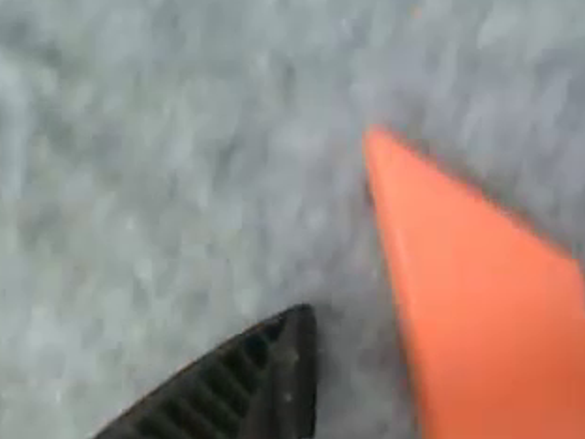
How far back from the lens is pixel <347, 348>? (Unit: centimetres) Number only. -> 12.3
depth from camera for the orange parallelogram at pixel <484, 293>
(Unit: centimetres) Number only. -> 11.5
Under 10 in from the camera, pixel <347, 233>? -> Yes
